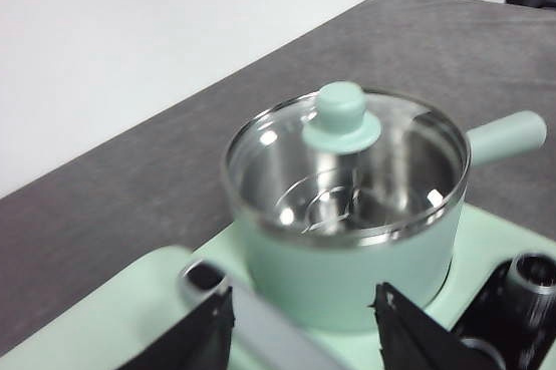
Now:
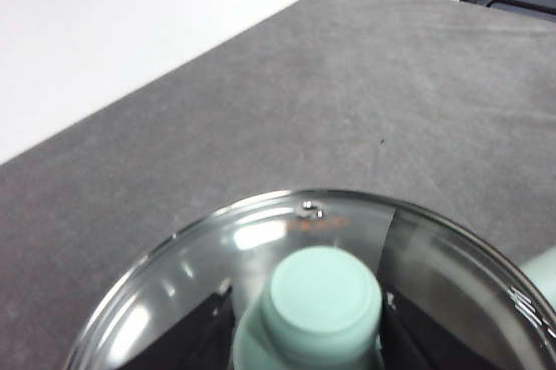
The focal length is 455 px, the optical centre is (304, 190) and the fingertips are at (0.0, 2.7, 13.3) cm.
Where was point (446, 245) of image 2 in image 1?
[426, 118]
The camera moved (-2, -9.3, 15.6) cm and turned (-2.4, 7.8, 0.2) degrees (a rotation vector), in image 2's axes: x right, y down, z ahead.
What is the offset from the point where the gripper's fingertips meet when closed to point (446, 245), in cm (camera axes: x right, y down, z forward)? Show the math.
Same point in image 1: (426, 118)
Lens distortion: small
Without the rotation = (426, 118) rotated by (2.4, -7.8, -0.2) degrees = (362, 100)
Disparity in y = 100 - 245 = -145 px
Pixels from centre = 100 - 190 = -90 px
Depth = (focal length × move down - pixels from centre × move ahead) / disparity = (455 × (-9.3) - (-90) × 15.6) / (-145) = (-4231.5 - (-1404)) / (-145) = -2827.5 / (-145) = 19.5 cm
Right of the camera = (x - centre x) × depth / focal length = (446 - 304) × 19.5 / 455 = 6.1 cm
Down from the camera = (y - centre y) × depth / focal length = (245 - 190) × 19.5 / 455 = 2.4 cm
From the fingertips = (right, down, depth) - fingertips = (6.1, 2.4, 19.5) - (0.0, 2.7, 13.3) = (6.1, -0.3, 6.2) cm
Between the fingers? no
